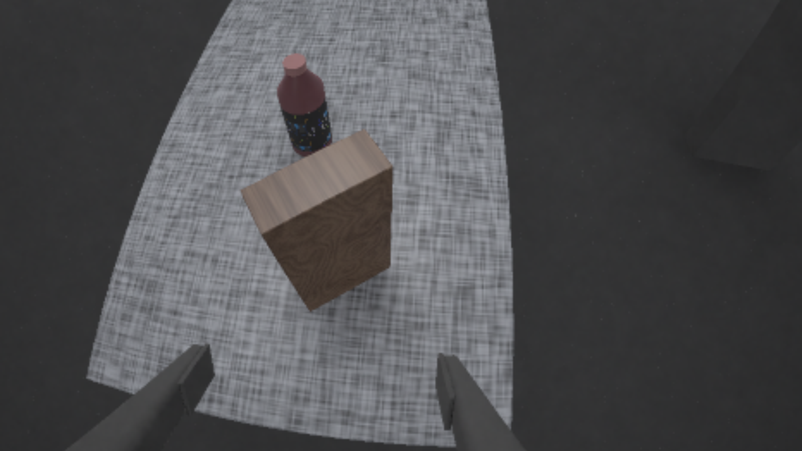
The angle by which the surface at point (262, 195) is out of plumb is 90 degrees.
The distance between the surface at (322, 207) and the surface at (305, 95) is 25 centimeters.
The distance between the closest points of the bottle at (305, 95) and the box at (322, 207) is 16 centimeters.
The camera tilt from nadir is 26 degrees.
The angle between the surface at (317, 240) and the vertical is 0 degrees.
